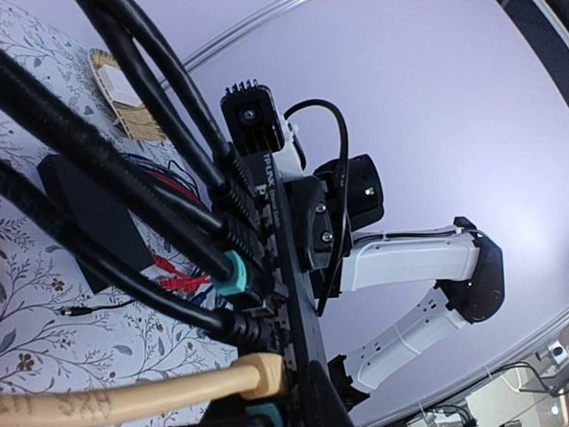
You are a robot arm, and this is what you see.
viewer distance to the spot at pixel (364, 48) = 27.6 inches
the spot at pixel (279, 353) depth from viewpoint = 3.7 inches
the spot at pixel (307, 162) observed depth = 28.2 inches
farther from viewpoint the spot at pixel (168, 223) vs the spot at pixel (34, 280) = the spot at pixel (34, 280)
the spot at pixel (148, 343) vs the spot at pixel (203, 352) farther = the spot at pixel (203, 352)
